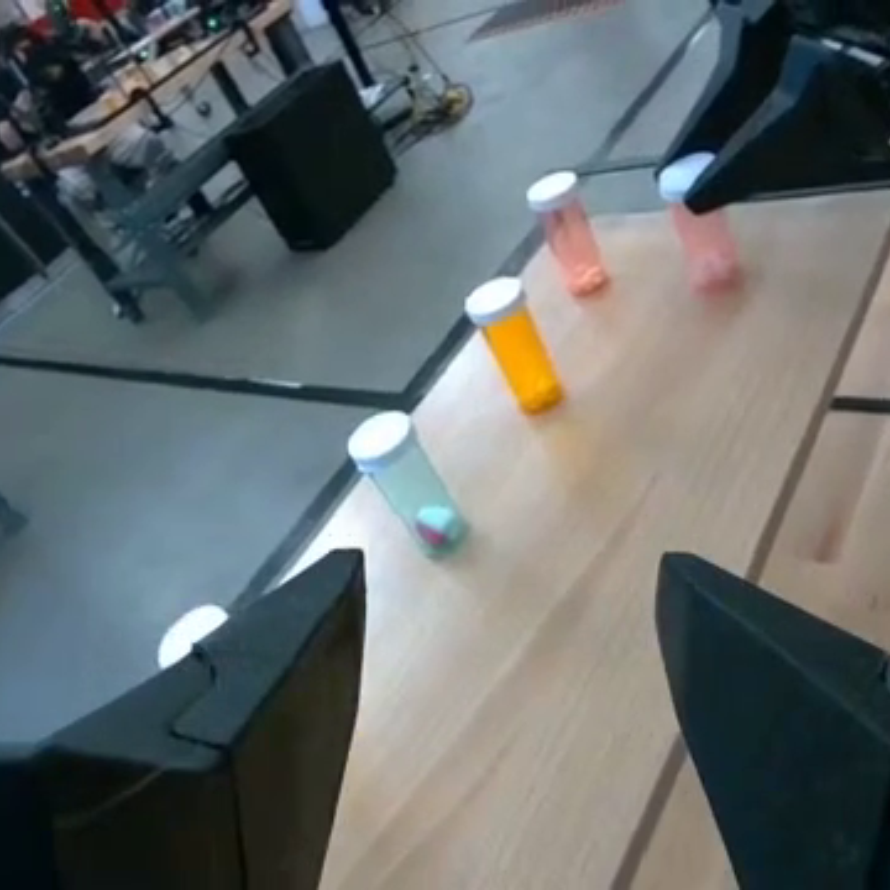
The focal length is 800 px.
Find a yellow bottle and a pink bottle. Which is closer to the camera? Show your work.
Yellow bottle: pixel (493, 307), depth ≈ 34.1 cm
Pink bottle: pixel (555, 194), depth ≈ 40.1 cm
Compare the depths: 34.1 < 40.1
Closer to the camera: yellow bottle
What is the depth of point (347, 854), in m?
0.252
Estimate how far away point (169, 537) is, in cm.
232.5
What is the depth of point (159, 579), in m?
2.200
